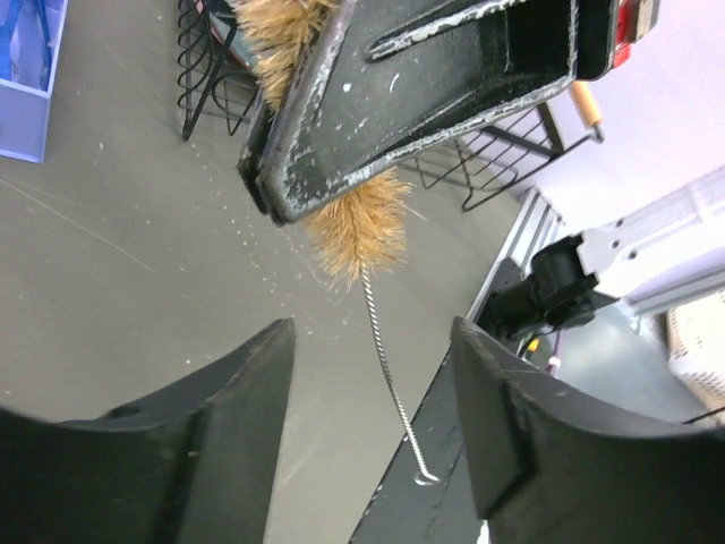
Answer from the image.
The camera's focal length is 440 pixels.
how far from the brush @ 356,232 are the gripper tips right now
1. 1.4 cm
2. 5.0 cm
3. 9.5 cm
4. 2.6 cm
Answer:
2
